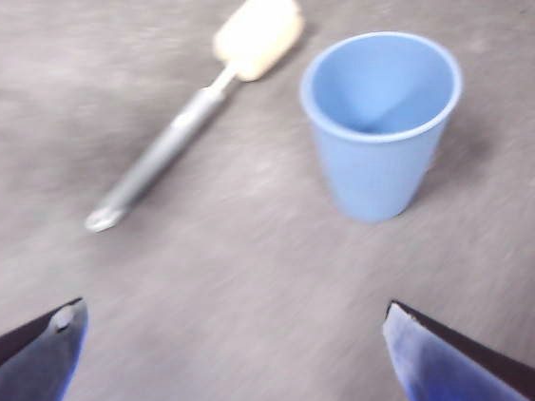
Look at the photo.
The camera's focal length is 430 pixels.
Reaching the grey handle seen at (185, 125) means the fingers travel 46 millimeters left, 19 millimeters up and 270 millimeters forward.
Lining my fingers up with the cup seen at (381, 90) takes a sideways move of 91 millimeters right.
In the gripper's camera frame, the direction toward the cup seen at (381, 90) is up.
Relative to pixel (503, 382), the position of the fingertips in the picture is higher.
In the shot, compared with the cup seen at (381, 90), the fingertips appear lower.
